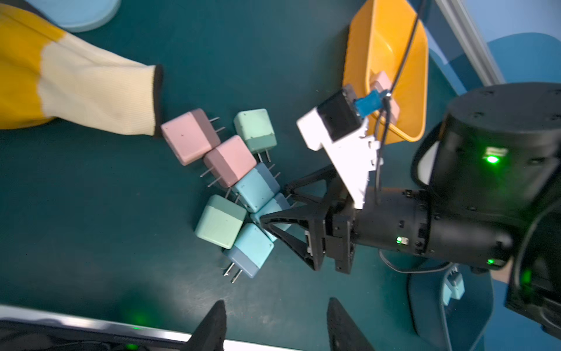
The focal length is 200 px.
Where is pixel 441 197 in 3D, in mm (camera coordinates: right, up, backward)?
(116, -9, -138)

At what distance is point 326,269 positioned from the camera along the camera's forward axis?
298 mm

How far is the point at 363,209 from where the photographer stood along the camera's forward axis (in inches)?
6.76

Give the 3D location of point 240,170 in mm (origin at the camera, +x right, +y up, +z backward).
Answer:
(-41, 15, -220)

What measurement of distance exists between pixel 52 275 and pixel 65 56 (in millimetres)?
167

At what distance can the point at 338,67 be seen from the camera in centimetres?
33.9

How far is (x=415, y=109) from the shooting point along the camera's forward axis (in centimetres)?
35.8

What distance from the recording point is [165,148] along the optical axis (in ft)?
0.687

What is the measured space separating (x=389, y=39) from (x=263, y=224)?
0.447 metres

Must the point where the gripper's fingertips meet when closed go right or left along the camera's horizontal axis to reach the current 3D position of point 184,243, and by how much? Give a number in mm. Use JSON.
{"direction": "left", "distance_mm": 100}

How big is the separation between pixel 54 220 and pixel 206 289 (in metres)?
0.147

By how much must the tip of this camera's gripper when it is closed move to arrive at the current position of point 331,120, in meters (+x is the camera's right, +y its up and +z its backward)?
(0.040, 0.095, -0.052)

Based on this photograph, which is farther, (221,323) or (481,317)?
(481,317)

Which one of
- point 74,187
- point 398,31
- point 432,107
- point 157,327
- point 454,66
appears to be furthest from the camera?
point 454,66

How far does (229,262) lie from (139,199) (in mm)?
114

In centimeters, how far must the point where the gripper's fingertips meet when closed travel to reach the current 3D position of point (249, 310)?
17.5

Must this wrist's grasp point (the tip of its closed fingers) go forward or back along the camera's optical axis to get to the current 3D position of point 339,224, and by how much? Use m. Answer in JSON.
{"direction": "forward", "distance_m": 0.061}

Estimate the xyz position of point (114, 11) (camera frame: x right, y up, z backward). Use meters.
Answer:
(-0.160, 0.159, -0.193)

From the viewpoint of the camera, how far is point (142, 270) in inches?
7.61

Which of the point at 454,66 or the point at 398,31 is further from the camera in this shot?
the point at 454,66

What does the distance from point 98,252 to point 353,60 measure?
1.322 feet

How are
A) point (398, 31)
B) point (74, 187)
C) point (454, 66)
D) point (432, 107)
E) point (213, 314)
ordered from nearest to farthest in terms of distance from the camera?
point (213, 314) < point (74, 187) < point (398, 31) < point (432, 107) < point (454, 66)

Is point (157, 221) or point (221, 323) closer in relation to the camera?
point (221, 323)

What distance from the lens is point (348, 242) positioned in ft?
0.531

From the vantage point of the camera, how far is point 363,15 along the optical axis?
0.323 m

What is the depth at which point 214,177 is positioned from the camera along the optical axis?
0.757ft

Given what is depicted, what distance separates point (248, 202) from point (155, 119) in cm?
11.9
